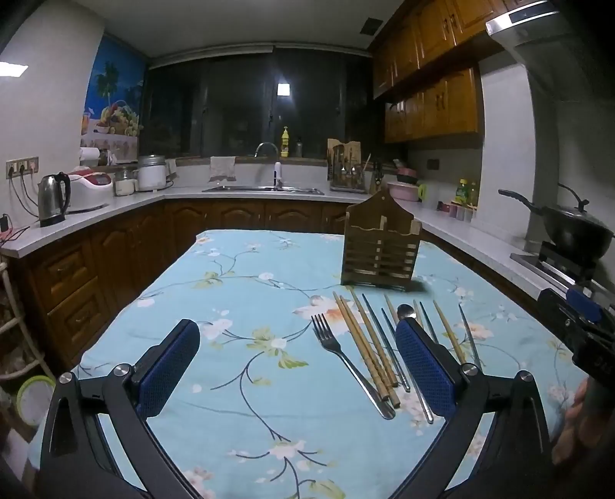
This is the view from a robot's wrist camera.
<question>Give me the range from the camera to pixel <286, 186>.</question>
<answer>6.3 ft</answer>
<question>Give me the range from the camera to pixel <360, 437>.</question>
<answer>0.5 ft</answer>
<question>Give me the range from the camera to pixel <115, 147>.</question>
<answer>4.9 ft</answer>
